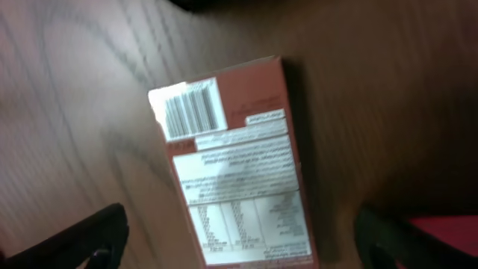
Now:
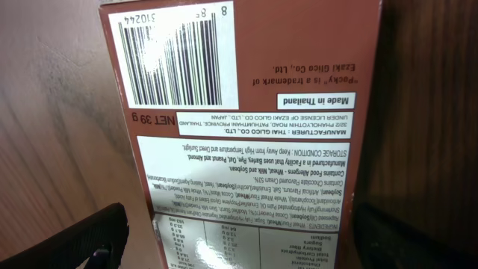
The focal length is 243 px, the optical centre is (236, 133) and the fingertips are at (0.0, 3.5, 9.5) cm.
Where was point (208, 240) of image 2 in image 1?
[224, 217]
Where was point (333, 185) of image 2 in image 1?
[287, 160]
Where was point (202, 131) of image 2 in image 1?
[211, 145]
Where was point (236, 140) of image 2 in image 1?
[230, 146]
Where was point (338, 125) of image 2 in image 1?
[280, 126]
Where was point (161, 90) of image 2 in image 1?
[185, 127]
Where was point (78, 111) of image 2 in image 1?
[128, 153]
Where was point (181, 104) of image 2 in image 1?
[197, 132]
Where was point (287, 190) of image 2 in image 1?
[263, 169]
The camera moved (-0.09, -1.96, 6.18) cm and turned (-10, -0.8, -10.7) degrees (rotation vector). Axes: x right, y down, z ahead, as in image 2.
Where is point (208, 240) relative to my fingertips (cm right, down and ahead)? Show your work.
Match in image 1: (224, 217)
Lens distortion: small
Without the rotation = (224, 217) rotated by (10, 0.8, 10.7) degrees = (217, 169)
Disparity in y = 169 − 240 = -71 px
Pixels from centre = 169 − 133 = 36 px
Depth = (focal length × move down − pixels from centre × move ahead) / disparity = (243 × (-1.96) − 36 × 6.18) / (-71) = (-476.28 − 222.48) / (-71) = -698.76 / (-71) = 9.8 cm
Right of the camera = (x − centre x) × depth / focal length = (208 − 236) × 9.8 / 243 = -1.1 cm
Down from the camera = (y − centre y) × depth / focal length = (240 − 133) × 9.8 / 243 = 4.3 cm
From the fingertips = (right, down, depth) − fingertips = (-1.1, 4.3, 9.8) − (0.0, 3.5, 9.5) = (-1.1, 0.8, 0.3) cm
Between the fingers? yes
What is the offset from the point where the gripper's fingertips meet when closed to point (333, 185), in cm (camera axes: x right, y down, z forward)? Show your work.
Match in image 1: (287, 160)
Lens distortion: small
Without the rotation = (287, 160) rotated by (10, 0.8, 10.7) degrees = (288, 127)
Disparity in y = 127 − 185 = -58 px
Pixels from centre = 127 − 133 = -6 px
Depth = (focal length × move down − pixels from centre × move ahead) / disparity = (243 × (-1.96) − (-6) × 6.18) / (-58) = (-476.28 − (-37.08)) / (-58) = -439.2 / (-58) = 7.6 cm
Right of the camera = (x − centre x) × depth / focal length = (333 − 236) × 7.6 / 243 = 3.0 cm
Down from the camera = (y − centre y) × depth / focal length = (185 − 133) × 7.6 / 243 = 1.6 cm
From the fingertips = (right, down, depth) − fingertips = (3.0, 1.6, 7.6) − (0.0, 3.5, 9.5) = (3.0, -1.9, -1.9) cm
Between the fingers? no
